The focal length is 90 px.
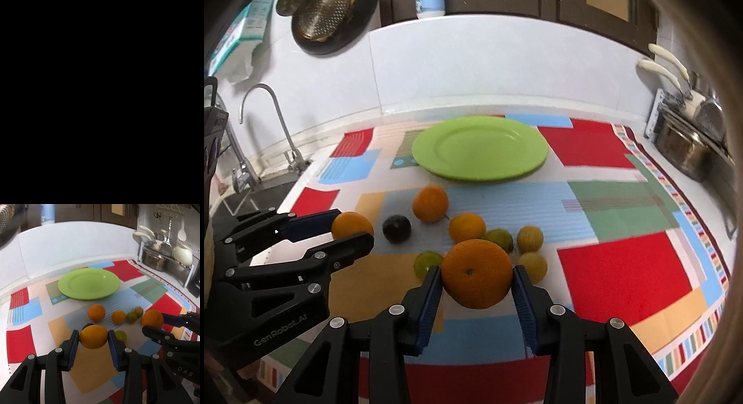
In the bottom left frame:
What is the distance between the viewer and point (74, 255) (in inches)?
14.87

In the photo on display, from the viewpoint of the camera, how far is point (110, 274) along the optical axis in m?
0.37

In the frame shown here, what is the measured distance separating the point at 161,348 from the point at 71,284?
337mm

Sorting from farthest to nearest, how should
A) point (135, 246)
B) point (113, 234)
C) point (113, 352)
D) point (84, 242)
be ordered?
point (135, 246) > point (113, 234) > point (84, 242) > point (113, 352)

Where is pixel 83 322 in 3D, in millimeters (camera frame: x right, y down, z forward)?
(-38, 43, 216)

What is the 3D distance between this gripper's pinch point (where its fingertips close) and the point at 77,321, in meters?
0.10

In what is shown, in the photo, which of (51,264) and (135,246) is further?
(135,246)

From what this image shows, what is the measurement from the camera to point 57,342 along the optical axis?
0.17m

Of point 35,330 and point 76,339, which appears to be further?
point 35,330

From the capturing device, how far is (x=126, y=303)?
272 mm

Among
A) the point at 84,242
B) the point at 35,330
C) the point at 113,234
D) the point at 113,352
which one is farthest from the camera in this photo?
the point at 113,234

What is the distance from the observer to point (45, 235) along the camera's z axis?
0.24 meters

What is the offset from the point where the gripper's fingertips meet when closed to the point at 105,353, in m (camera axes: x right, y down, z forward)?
(0.020, 0.053, 0.034)

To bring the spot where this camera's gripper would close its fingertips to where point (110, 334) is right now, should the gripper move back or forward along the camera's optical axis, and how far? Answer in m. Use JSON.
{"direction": "back", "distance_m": 0.021}

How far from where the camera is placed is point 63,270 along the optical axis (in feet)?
1.23

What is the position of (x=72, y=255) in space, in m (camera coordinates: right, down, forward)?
(-0.118, -0.217, 0.372)

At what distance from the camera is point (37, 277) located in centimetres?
31.6

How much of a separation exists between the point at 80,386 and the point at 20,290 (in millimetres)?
390

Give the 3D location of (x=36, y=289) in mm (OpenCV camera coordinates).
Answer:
(-244, -58, 303)

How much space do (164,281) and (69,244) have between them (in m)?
0.51

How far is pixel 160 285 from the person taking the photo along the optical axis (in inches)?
14.90

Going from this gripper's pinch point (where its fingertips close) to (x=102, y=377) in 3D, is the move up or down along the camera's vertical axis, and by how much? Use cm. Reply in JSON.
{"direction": "down", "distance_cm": 8.6}

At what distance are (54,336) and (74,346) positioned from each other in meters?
0.12

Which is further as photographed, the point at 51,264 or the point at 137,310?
the point at 51,264

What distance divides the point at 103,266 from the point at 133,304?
278 millimetres

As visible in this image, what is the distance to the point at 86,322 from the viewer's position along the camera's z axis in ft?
0.70

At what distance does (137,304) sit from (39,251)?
40.4cm
